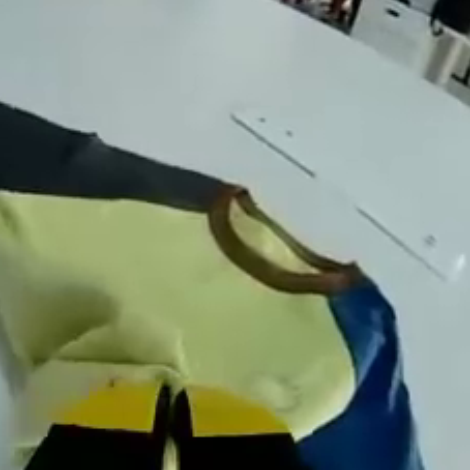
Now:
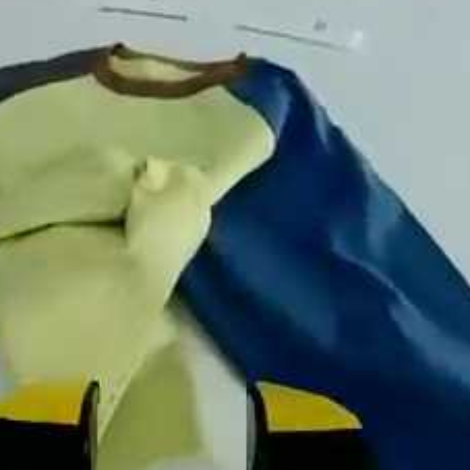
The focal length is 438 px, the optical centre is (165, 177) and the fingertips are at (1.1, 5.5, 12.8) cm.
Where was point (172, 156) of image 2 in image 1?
[257, 361]
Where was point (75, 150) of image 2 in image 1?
[164, 303]
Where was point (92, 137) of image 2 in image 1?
[184, 296]
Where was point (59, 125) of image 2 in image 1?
[157, 262]
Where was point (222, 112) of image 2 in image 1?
[316, 328]
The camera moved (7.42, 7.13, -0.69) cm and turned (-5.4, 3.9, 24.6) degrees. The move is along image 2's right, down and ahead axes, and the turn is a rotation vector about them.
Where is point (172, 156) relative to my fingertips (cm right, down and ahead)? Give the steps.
In image 1: (257, 361)
Lens distortion: too large to triangulate
Depth by eye: about 24.7 cm
Right of the camera = (x - centre x) * depth / focal length = (172 - 165) * 24.7 / 438 = 0.4 cm
Down from the camera = (y - centre y) * depth / focal length = (156 - 177) * 24.7 / 438 = -1.2 cm
From the fingertips = (right, down, depth) - fingertips = (0.4, -1.2, 24.7) - (1.1, 5.5, 12.8) = (-0.7, -6.7, 11.9) cm
If I closed now, would that point be between the fingertips? no
